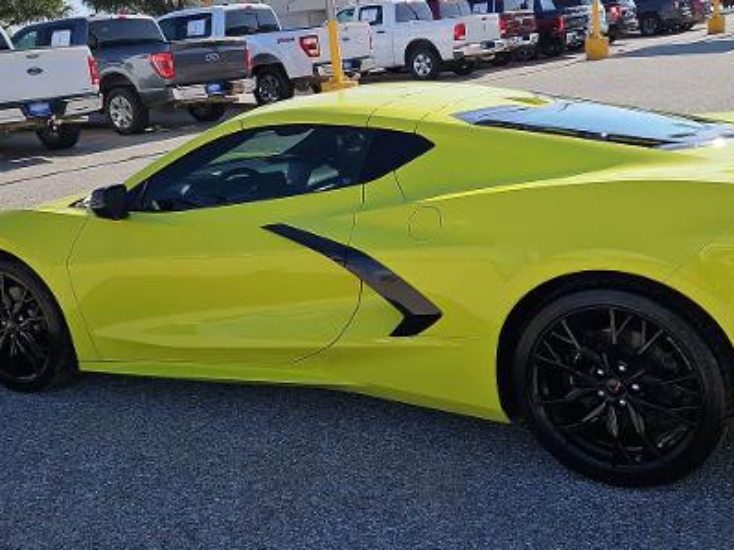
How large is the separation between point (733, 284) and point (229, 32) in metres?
16.2

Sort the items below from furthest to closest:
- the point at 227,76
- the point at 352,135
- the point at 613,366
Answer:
the point at 227,76 → the point at 352,135 → the point at 613,366

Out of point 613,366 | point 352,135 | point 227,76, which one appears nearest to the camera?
point 613,366

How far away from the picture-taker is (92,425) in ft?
13.9

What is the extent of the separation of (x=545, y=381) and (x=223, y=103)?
1394 centimetres

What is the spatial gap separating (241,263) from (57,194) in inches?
287

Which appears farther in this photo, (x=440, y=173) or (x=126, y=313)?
(x=126, y=313)

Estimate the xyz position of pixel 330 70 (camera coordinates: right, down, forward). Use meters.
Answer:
(-0.71, -3.98, 18.22)

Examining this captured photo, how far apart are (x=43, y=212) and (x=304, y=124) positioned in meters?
1.45

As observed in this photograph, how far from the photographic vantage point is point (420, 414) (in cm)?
402

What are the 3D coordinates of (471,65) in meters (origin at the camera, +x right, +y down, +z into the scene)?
(2.93, -5.85, 25.89)

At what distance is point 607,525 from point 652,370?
0.53 m

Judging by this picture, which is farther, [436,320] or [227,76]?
[227,76]

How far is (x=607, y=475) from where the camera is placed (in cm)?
327

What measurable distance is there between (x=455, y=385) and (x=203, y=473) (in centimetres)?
105

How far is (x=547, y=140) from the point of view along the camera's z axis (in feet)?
11.2

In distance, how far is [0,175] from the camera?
12.4 m

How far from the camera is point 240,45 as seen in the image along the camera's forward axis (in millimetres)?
15927

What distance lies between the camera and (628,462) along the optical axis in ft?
10.7

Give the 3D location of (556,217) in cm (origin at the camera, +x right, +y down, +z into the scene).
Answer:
(64, -19, 314)

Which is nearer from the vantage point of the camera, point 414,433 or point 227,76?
point 414,433

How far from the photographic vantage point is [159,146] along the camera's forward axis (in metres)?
14.2

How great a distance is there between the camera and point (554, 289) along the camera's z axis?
3196mm
